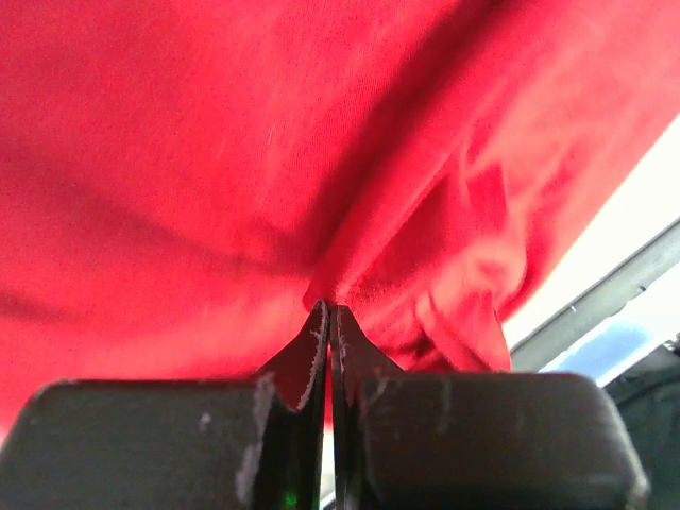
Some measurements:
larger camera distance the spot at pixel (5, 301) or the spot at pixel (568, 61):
the spot at pixel (568, 61)
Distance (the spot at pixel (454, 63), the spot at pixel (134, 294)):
12.9 cm
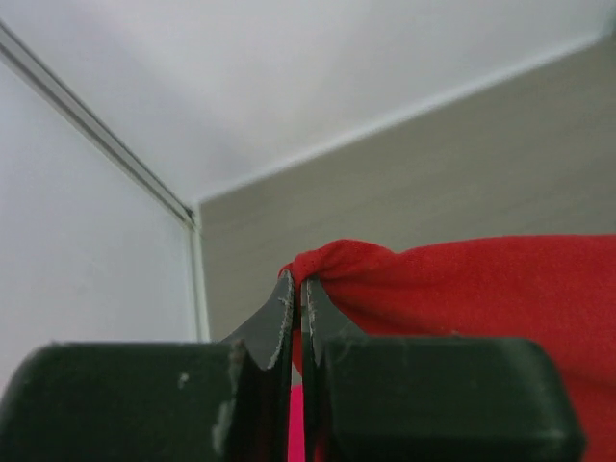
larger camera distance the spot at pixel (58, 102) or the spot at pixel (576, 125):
the spot at pixel (576, 125)
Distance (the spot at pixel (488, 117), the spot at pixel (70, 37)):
69.8 cm
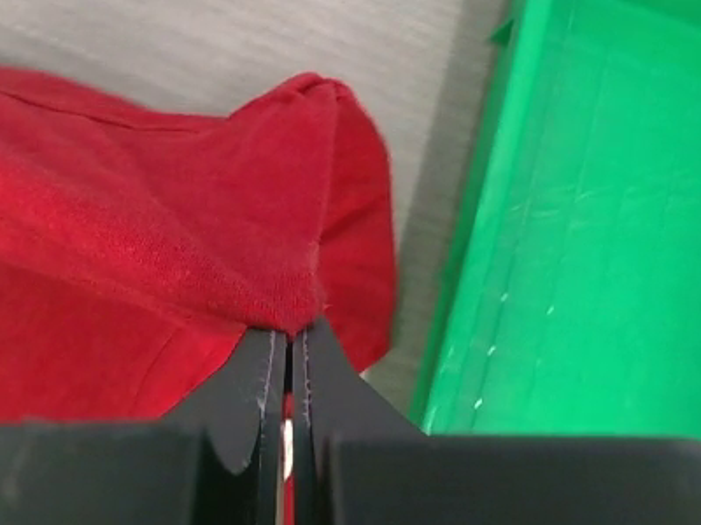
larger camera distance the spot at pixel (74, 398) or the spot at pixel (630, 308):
the spot at pixel (630, 308)
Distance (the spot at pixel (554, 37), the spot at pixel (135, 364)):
26.9 cm
